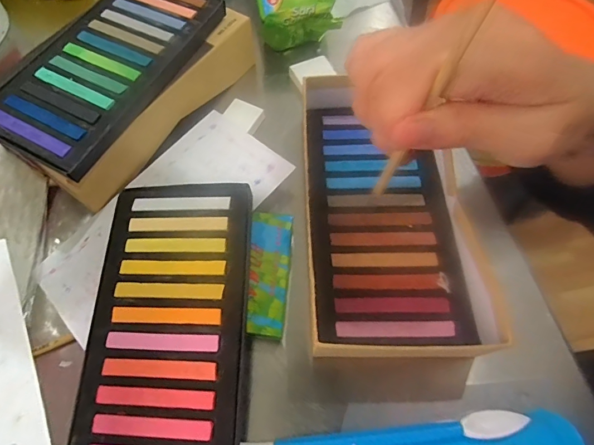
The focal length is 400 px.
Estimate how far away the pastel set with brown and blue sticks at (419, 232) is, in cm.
23.4
